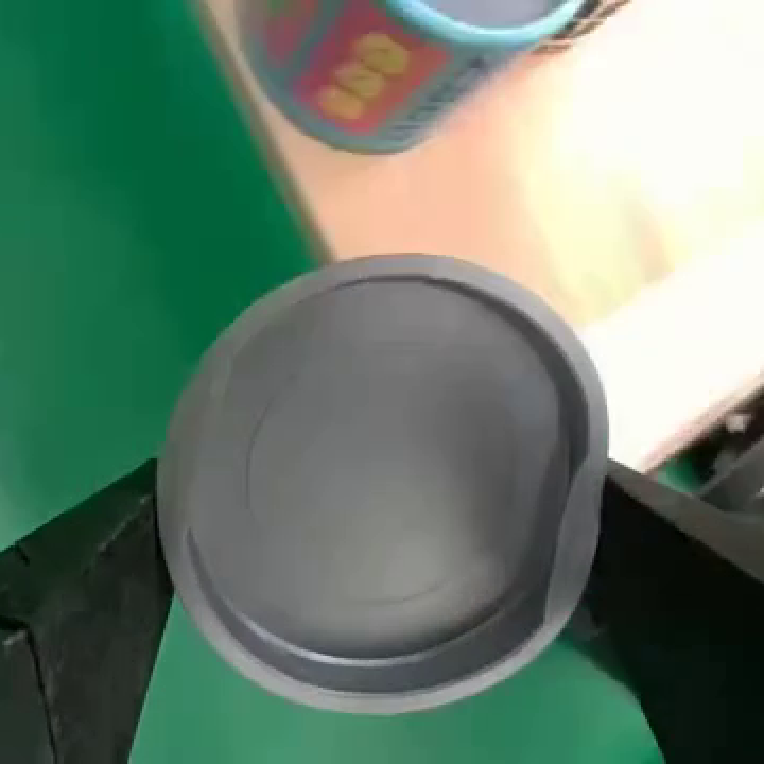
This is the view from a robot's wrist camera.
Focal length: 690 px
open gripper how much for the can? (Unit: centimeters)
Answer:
6.2 centimetres
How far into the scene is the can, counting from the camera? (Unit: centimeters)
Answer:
10.6 centimetres
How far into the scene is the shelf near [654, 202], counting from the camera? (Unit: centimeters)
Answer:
22.2 centimetres
